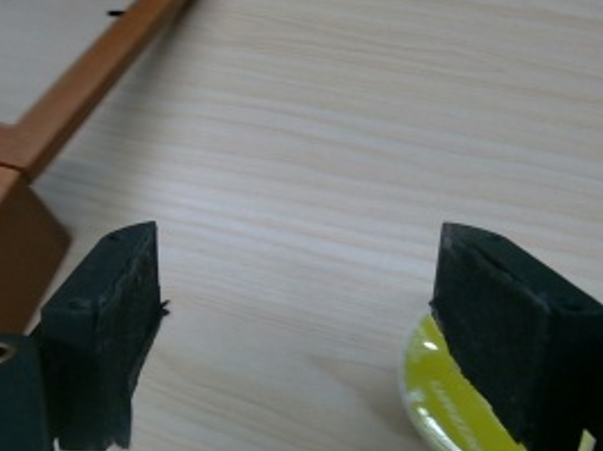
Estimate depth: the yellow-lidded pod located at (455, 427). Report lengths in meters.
0.138 meters
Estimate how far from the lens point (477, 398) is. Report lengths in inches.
5.6 inches
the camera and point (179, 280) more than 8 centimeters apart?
yes
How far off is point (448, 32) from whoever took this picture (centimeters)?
27.1 centimeters
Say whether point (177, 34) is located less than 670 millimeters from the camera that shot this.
yes
